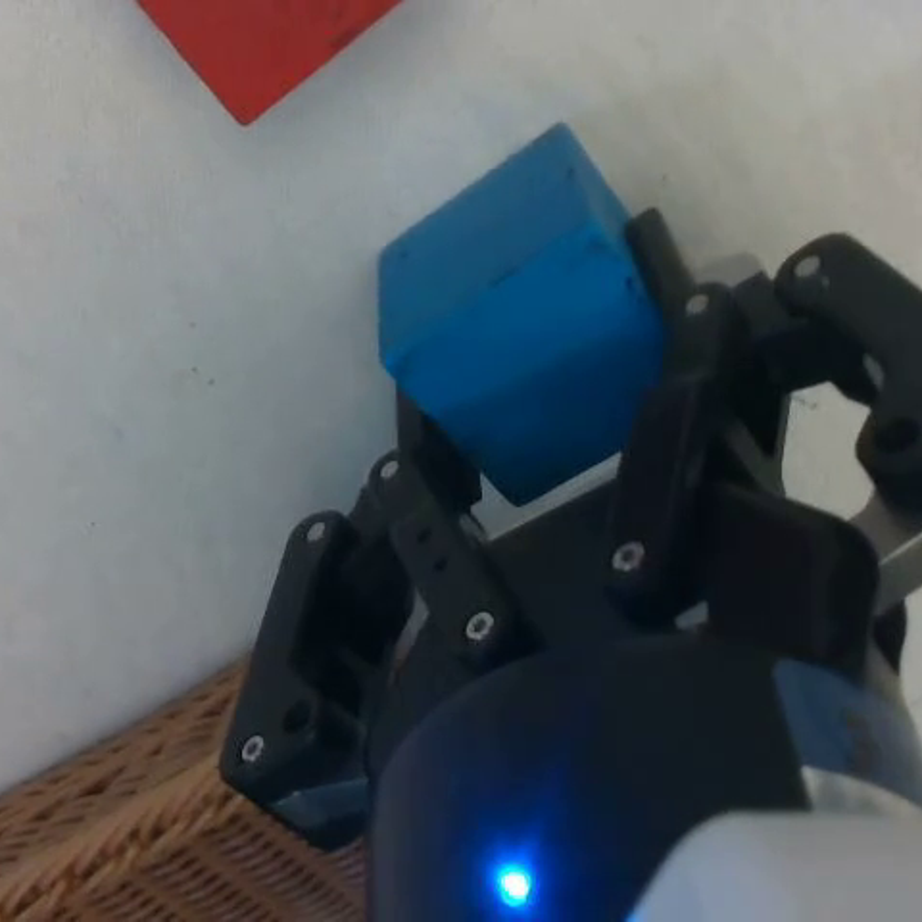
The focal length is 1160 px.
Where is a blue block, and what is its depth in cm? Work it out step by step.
Location: (521, 331)
Endpoints: (421, 406), (630, 257)
Apparent span = √((630 - 421)² + (406 - 257)²) = 257 px
True span ≈ 5.0 cm
Distance from the camera = focal length × true span / apparent span = 1160 × 5.0 / 257 = 22.6 cm
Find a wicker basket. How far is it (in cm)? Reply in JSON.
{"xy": [137, 834], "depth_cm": 28.9}
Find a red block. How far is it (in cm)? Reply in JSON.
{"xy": [252, 48], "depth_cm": 18.6}
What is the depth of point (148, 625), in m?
0.33
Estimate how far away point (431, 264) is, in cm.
23.7
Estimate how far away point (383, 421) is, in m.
0.29
